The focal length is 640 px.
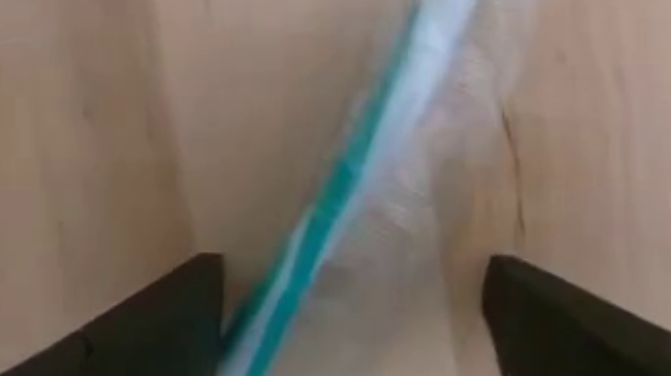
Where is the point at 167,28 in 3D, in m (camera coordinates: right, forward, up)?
(-0.027, 0.099, 0.026)

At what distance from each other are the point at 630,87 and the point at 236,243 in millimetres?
68

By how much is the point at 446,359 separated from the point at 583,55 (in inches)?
2.14

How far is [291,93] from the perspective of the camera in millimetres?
101

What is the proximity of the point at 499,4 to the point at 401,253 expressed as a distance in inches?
1.67

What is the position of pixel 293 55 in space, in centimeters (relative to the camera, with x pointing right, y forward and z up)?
(-0.7, 10.0, 2.1)

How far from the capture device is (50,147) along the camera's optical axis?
103mm

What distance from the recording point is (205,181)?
0.104 metres

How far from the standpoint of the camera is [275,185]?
10.4cm

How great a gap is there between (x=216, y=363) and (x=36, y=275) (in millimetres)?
36

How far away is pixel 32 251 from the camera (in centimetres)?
10.6

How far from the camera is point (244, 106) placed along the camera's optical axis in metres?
0.102

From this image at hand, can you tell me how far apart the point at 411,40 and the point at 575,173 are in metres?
0.034

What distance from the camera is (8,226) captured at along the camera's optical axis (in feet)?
0.345

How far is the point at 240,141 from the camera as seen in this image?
0.103 metres

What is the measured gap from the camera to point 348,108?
10.2 centimetres

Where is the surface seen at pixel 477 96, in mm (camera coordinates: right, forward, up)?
(22, 101, 14)

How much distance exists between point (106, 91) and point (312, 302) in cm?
4.9
